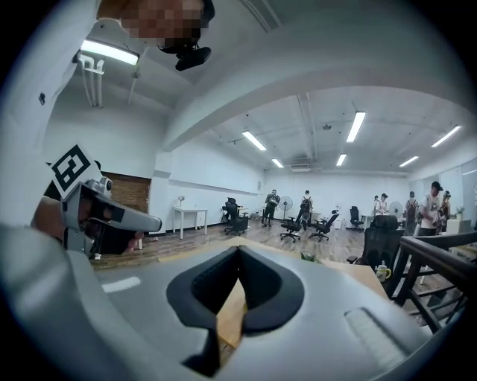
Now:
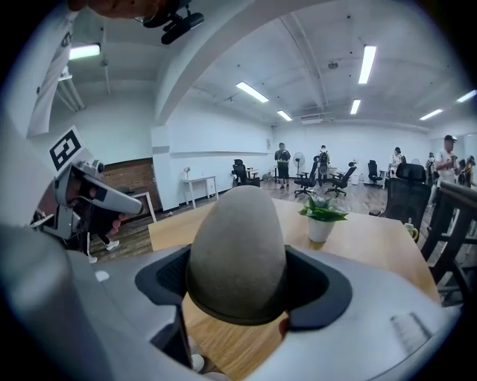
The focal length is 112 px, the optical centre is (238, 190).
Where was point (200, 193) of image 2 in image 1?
[189, 223]
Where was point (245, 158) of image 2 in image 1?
[237, 197]
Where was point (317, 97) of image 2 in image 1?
[308, 150]
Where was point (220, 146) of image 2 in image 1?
[216, 182]
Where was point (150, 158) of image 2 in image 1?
[149, 179]
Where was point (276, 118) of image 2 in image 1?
[270, 164]
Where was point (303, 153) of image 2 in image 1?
[291, 198]
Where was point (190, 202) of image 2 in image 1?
[177, 230]
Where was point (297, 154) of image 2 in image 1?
[284, 198]
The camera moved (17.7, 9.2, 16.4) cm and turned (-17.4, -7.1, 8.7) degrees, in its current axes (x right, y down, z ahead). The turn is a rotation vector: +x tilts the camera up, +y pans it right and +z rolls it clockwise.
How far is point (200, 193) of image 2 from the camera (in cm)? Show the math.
In image 1: (189, 223)
Lens distortion: small
With the camera's turn undone = (189, 223) rotated by (17.4, 7.1, -8.7) degrees = (209, 193)
Parallax in x = 209 - 200 = 9 px, too small to triangulate
Depth ~ 340.5 cm
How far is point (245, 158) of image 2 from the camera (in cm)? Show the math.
In image 1: (237, 197)
Lens distortion: small
With the camera's turn undone = (237, 197) rotated by (17.4, 7.1, -8.7) degrees = (250, 161)
Parallax in x = 250 - 245 = 5 px, too small to triangulate
Depth ~ 452.9 cm
